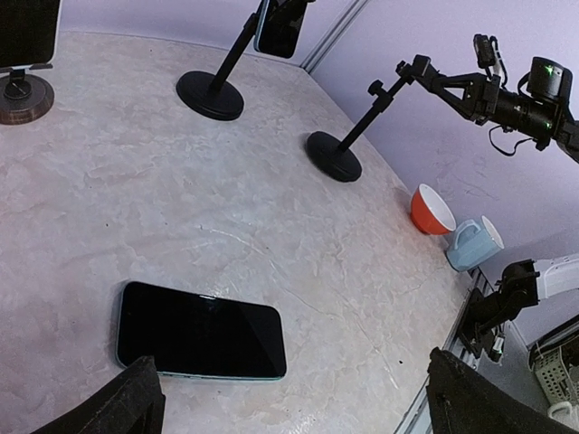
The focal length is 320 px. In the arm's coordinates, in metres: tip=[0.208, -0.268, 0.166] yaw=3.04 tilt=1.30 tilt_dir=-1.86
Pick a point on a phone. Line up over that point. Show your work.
Phone: at (200, 330)
Going straight down, the gripper lands at: (171, 419)
Gap right in the image ≈ 0.010 m
Gap up in the image ≈ 0.075 m
Image right, in the arm's axes = (cos(yaw), sin(yaw)) = (cos(3.04), sin(3.04)) = (-0.995, 0.101)
Image up, in the arm's axes = (-sin(yaw), cos(yaw)) = (-0.101, -0.995)
Move = gap right * image right + gap up * image up = 0.010 * (-0.995, 0.101) + 0.075 * (-0.101, -0.995) = (-0.018, -0.074) m
Goal = tip + move = (0.208, -0.268) + (-0.018, -0.074) = (0.190, -0.342) m
Length of the move = sqrt((-0.018)^2 + (-0.074)^2) = 0.076 m
Lined up before the move (within 0.02 m)? 0.076 >= 0.02, so no
